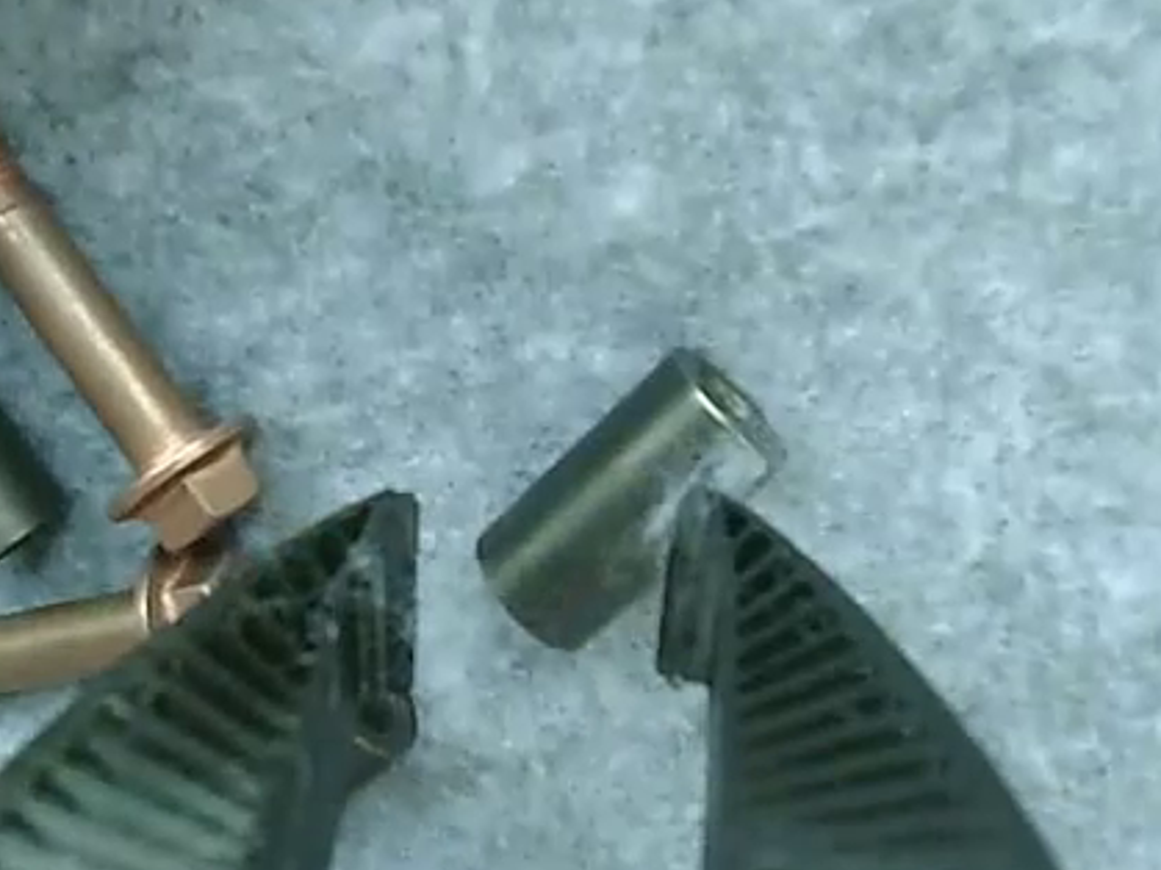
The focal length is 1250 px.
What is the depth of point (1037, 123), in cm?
13.6
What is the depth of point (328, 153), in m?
0.150
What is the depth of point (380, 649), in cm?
11.0
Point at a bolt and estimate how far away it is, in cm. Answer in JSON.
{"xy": [51, 281], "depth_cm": 15.1}
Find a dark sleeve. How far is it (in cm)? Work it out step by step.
Location: (624, 497)
Endpoints: (511, 614), (743, 392)
Size in the image = √((743 − 511)² + (614 − 392)²) = 321 px
Actual size ≈ 3.6 cm
Distance = focal length × actual size ÷ size in the image = 1250 × 3.6 ÷ 321 = 14.0 cm
